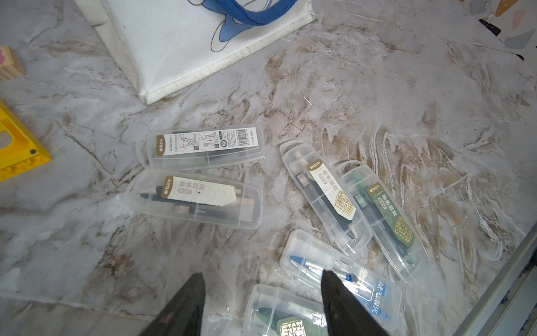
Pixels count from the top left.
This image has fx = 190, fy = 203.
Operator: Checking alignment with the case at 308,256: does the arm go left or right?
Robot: To reach the case at 308,256, the hand has to go right.
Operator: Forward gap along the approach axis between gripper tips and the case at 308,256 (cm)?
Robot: The forward offset of the case at 308,256 from the gripper's fingertips along the approach axis is 7.5 cm.
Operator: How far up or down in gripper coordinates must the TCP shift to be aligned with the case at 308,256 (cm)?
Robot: The up/down offset of the case at 308,256 from the tool axis, in the tool frame, is 6.9 cm down.
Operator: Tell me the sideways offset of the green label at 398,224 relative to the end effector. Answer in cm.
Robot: In the left-right direction, the green label at 398,224 is displaced from the claw by 15.1 cm to the right.
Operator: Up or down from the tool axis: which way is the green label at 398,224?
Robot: To aim directly at the green label at 398,224, the end effector must shift, in its own frame, down.
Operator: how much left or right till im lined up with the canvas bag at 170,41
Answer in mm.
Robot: The lateral move that lines the hand up with the canvas bag at 170,41 is 105 mm to the left.
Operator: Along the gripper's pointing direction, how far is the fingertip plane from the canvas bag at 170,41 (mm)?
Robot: Ignoring sideways offset, the canvas bag at 170,41 is ahead of the fingertips along the gripper's pointing direction by 186 mm.
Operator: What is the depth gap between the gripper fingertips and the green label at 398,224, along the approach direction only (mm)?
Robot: Projected onto the approach axis, the distance from the fingertips to the green label at 398,224 comes to 105 mm.
